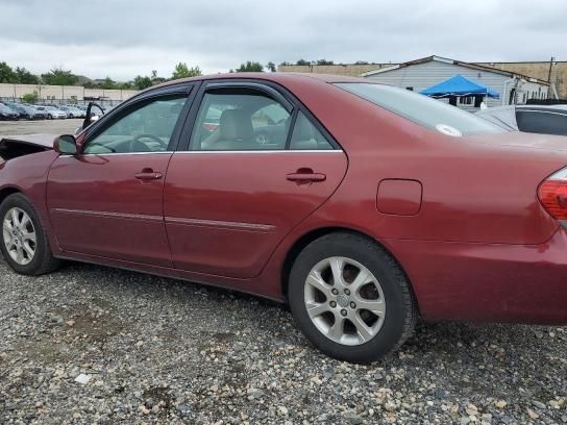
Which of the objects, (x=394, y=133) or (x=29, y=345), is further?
(x=29, y=345)

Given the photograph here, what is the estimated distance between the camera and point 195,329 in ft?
11.1

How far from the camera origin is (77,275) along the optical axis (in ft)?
14.5

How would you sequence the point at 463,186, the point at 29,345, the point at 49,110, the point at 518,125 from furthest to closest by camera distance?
the point at 49,110 → the point at 518,125 → the point at 29,345 → the point at 463,186

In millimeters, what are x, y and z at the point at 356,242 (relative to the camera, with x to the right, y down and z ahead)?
(374, 151, 2706)

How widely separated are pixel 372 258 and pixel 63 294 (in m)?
2.49

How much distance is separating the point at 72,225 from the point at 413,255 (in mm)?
2581

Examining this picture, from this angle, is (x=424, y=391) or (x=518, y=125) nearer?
(x=424, y=391)

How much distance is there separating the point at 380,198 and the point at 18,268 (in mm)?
3219

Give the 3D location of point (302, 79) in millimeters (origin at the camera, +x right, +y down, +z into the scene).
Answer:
(114, -780, 3148)

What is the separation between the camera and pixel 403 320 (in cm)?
265

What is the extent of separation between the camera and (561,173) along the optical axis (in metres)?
2.30

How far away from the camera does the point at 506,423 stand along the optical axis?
2.36 meters

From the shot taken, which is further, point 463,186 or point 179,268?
point 179,268

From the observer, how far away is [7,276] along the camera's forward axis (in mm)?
4399

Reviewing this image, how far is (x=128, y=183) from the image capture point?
11.7 ft

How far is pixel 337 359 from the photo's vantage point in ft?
9.57

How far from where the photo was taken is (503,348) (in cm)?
306

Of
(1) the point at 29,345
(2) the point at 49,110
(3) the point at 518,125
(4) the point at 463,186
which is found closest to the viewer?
(4) the point at 463,186

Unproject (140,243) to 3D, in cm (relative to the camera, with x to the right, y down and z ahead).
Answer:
(-95, 21, 360)

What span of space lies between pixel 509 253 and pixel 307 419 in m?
1.18

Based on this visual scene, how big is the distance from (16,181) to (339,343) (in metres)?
2.95

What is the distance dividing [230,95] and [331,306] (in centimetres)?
148
